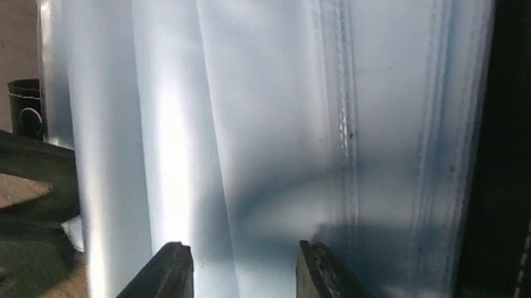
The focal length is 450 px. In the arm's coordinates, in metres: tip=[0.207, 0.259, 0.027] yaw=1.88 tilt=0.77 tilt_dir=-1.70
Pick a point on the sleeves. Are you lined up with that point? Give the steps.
Sleeves: pixel (241, 98)
Going straight down, the gripper lands at: (257, 264)
Gap right in the image ≈ -0.002 m
Gap up in the image ≈ 0.037 m
Image right, in the arm's axes = (cos(yaw), sin(yaw)) = (cos(1.88), sin(1.88)) = (-0.304, 0.953)
Image up, in the arm's axes = (-sin(yaw), cos(yaw)) = (-0.953, -0.304)
Move = gap right · image right + gap up · image up = -0.002 · (-0.304, 0.953) + 0.037 · (-0.953, -0.304) = (-0.035, -0.013) m
Target = tip + move = (0.207, 0.259) + (-0.035, -0.013) = (0.172, 0.246) m
Distance to move = √((-0.035)² + (-0.013)²) = 0.037 m
Lined up (within 0.02 m)? 0.037 ≥ 0.02, so no
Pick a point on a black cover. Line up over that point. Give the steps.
Black cover: pixel (530, 155)
Going straight down, the gripper lands at: (257, 264)
Gap right in the image ≈ 0.048 m
Gap up in the image ≈ 0.031 m
Image right, in the arm's axes = (cos(yaw), sin(yaw)) = (cos(1.88), sin(1.88)) = (-0.304, 0.953)
Image up, in the arm's axes = (-sin(yaw), cos(yaw)) = (-0.953, -0.304)
Move = gap right · image right + gap up · image up = 0.048 · (-0.304, 0.953) + 0.031 · (-0.953, -0.304) = (-0.044, 0.036) m
Target = tip + move = (0.207, 0.259) + (-0.044, 0.036) = (0.163, 0.295) m
Distance to move = √((-0.044)² + 0.036²) = 0.057 m
Lined up before moving (within 0.02 m)? 0.057 ≥ 0.02, so no
